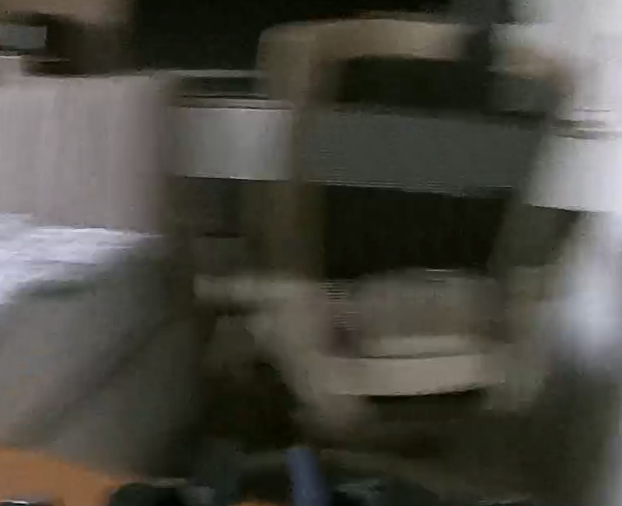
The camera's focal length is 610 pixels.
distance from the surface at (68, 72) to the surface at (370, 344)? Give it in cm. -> I get 138.3 centimetres.
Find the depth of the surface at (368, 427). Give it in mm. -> Its depth is about 789 millimetres.
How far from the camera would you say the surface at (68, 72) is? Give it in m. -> Its depth is about 1.715 metres.
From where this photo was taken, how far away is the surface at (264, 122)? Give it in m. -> The camera is 1.243 metres from the surface at (264, 122).
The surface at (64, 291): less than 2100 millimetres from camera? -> Yes
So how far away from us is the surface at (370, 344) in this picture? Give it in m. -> 0.821 metres.
